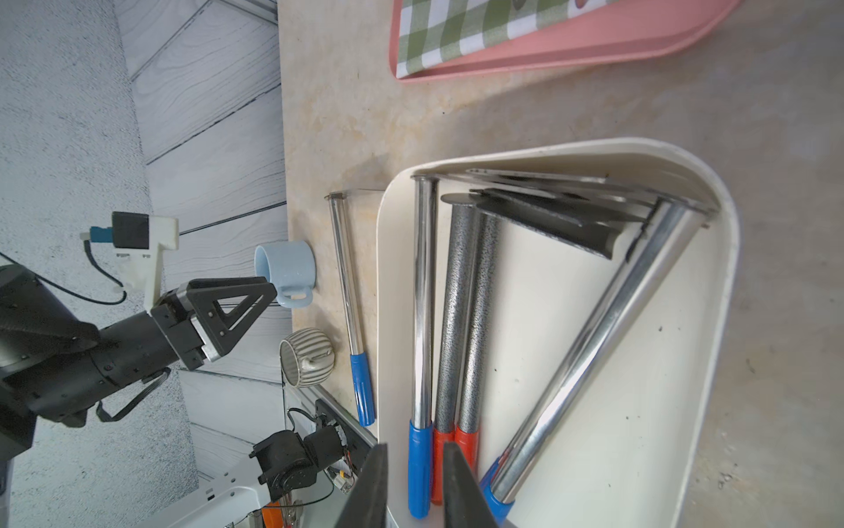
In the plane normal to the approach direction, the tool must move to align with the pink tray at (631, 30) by 5.5 inches to the right and 5.4 inches up.
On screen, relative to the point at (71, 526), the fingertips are higher.
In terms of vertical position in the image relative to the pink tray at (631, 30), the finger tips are further down.
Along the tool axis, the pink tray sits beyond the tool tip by 7.1 inches.
